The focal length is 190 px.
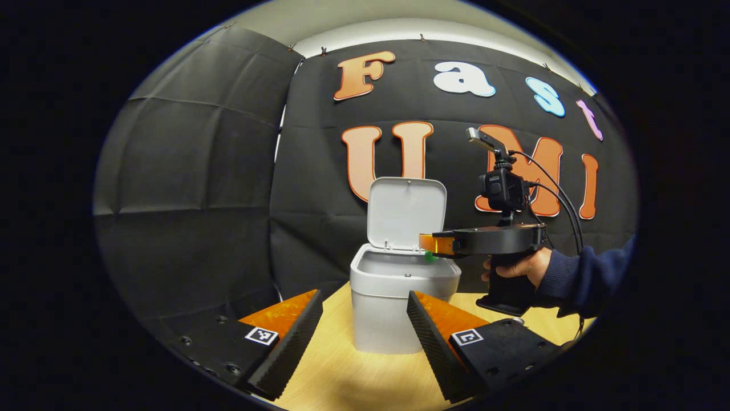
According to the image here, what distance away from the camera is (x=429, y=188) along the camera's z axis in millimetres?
447

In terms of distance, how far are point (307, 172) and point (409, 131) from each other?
426mm

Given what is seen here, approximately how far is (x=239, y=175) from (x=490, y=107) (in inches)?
37.38

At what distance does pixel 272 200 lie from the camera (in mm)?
711

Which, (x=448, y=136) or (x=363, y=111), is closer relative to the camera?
(x=448, y=136)

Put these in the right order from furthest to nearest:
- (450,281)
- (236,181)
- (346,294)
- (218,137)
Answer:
(346,294)
(236,181)
(218,137)
(450,281)

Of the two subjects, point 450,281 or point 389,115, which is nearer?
point 450,281

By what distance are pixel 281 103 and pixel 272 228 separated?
657mm

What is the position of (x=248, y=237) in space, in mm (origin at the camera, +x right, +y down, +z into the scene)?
(-452, 125, 602)

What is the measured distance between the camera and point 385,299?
0.997 feet

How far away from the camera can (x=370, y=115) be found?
0.61 meters

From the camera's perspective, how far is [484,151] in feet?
1.53

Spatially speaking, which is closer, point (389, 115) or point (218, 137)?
point (218, 137)

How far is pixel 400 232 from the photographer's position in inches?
18.95

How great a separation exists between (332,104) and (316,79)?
223 mm

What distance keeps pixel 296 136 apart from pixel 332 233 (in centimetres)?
48.9

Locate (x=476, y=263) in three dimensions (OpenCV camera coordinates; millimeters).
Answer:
(401, 221, 537)

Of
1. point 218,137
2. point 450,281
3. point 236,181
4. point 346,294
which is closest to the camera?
point 450,281

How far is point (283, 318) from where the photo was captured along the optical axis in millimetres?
86

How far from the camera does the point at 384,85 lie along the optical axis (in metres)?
0.58

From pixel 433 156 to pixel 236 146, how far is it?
2.273 feet

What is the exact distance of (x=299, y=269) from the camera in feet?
2.42

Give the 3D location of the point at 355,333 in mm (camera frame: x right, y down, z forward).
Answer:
(-23, 343, 348)
